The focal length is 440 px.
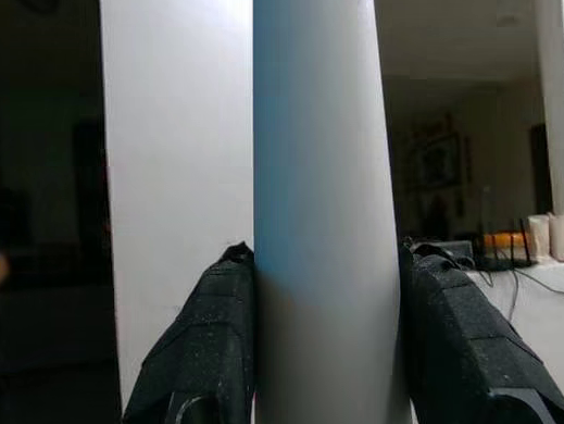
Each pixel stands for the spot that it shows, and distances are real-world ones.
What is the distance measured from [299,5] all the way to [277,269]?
53 mm

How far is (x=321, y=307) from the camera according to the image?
0.272 ft

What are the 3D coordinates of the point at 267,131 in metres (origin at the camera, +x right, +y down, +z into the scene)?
(-0.003, -0.017, 0.091)

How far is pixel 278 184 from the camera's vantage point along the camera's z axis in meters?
0.09

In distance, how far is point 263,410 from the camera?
0.278 ft

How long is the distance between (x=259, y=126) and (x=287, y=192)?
16 mm

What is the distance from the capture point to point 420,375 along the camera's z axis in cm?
7.7

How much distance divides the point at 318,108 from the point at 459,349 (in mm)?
51

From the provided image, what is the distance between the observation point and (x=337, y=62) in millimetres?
91

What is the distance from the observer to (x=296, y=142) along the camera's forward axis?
0.289 feet

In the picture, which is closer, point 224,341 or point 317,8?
point 224,341

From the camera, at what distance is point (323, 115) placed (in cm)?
8.7

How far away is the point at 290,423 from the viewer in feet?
0.27

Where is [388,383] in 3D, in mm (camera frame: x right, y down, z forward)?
(20, 31, 81)

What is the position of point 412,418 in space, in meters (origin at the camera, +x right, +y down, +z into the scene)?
(0.025, 0.039, 0.083)

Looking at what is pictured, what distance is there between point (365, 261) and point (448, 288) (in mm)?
16

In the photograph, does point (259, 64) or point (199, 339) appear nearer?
point (199, 339)

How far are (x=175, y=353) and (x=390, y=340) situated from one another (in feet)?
0.13

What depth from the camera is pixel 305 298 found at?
0.08m

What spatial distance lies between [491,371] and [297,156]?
50mm
